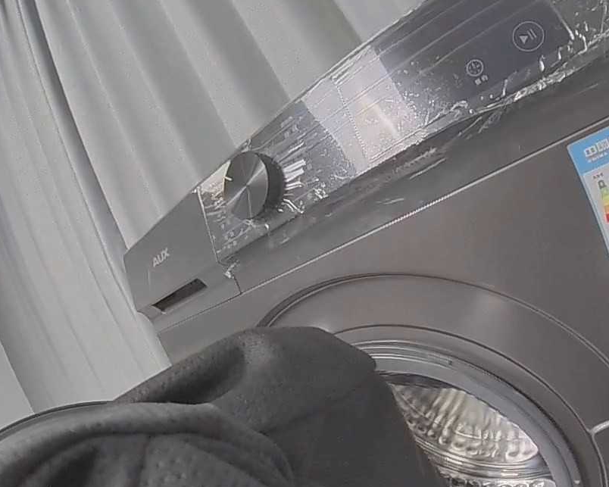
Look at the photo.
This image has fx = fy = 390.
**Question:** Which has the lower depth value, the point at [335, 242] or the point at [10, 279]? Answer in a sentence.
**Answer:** That would be the point at [335, 242].

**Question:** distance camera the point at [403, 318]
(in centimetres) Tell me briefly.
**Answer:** Looks like 31.4 cm.

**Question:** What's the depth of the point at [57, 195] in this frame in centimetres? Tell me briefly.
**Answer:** Around 148.7 cm.

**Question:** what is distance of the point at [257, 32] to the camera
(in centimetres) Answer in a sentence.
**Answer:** The point at [257, 32] sits about 86.8 cm away.

